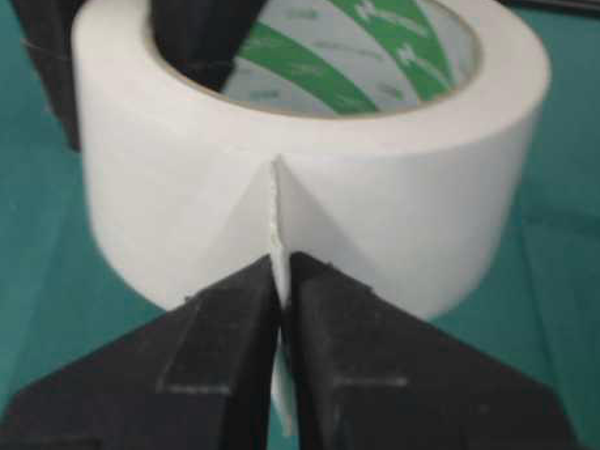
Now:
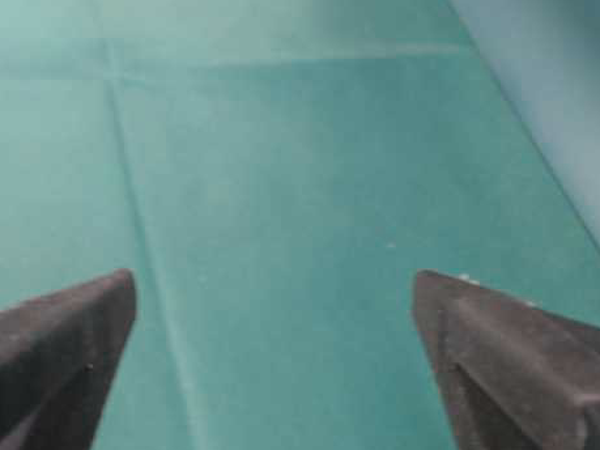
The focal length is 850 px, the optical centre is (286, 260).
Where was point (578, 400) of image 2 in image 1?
on the gripper
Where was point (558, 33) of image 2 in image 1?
out of view
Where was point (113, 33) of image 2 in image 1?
hidden
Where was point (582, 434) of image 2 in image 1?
on the gripper
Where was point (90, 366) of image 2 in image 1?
on the gripper
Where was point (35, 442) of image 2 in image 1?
on the gripper
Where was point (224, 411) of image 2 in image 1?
out of view
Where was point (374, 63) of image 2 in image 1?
out of view
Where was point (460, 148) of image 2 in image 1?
out of view
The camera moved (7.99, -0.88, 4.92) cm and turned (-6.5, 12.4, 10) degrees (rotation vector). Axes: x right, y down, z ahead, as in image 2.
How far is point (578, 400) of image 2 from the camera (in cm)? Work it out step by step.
In image 1: it moves with the camera, so can't triangulate
Estimated depth ≈ 9.1 cm
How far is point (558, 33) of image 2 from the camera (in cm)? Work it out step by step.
In image 1: out of view, so can't triangulate
Estimated depth ≈ 46.6 cm
